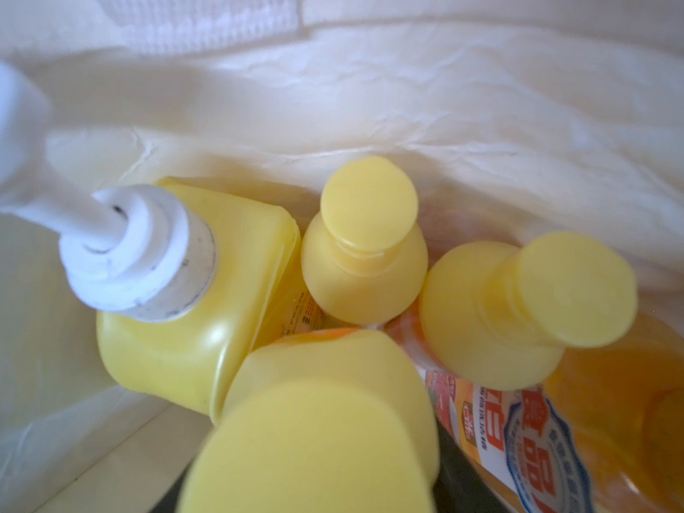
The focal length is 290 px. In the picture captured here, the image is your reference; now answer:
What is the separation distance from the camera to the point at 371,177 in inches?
3.16

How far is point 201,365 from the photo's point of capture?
0.096 meters

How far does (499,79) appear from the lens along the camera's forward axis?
6.6 cm

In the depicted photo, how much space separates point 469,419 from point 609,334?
132mm

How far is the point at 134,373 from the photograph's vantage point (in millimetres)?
104

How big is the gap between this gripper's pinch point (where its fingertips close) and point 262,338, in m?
0.035

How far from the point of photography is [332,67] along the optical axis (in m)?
0.063

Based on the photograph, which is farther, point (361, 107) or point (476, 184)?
point (476, 184)

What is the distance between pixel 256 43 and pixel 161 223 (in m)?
0.045

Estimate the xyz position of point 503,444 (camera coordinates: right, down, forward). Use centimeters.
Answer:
(7.5, 8.2, 13.9)

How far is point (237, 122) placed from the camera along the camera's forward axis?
0.261ft

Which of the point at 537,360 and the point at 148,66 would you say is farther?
the point at 537,360

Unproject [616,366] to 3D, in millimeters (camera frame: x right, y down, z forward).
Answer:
(98, 37, 108)

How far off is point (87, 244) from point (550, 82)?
110 mm

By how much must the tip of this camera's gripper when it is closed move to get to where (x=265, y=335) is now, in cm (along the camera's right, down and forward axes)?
(-2.5, -2.2, 1.3)

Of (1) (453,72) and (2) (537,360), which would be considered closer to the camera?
(1) (453,72)

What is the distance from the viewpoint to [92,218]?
6.0cm

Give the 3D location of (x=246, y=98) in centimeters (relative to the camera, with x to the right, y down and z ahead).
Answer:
(-2.4, -3.7, 7.1)

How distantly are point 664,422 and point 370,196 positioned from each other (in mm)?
110

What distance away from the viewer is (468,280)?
10.3 centimetres

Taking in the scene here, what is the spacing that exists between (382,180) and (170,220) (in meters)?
0.058

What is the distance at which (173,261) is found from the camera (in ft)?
0.238

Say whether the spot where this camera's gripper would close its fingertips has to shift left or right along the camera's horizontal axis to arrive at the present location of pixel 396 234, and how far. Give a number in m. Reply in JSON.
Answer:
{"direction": "right", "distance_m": 0.019}

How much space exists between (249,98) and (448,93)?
4.9cm

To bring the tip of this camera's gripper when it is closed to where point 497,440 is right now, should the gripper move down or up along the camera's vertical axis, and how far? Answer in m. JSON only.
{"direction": "down", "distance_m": 0.033}
